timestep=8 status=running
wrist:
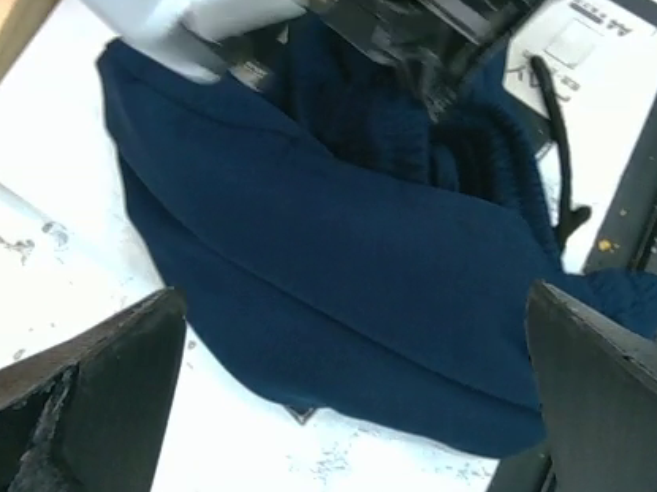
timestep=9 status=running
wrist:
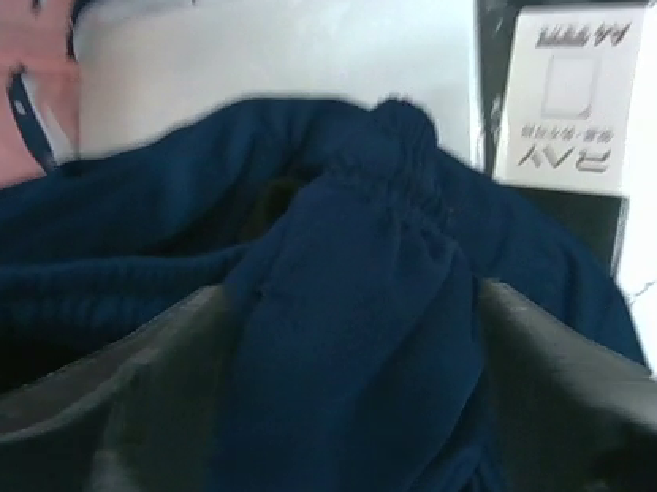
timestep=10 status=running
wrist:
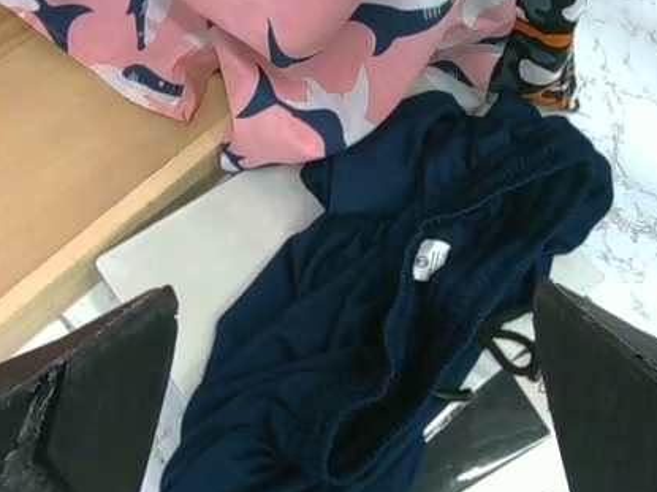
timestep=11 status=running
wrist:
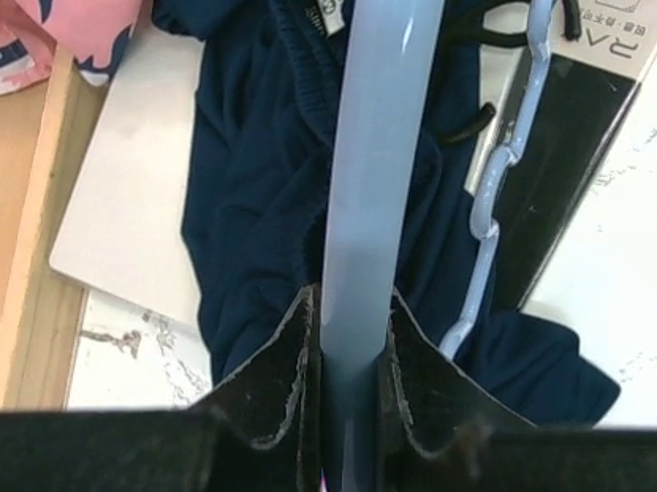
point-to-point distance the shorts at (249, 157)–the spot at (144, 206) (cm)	8
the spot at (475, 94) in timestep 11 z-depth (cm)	30
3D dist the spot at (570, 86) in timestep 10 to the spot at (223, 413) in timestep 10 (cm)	39
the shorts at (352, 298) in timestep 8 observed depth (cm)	27
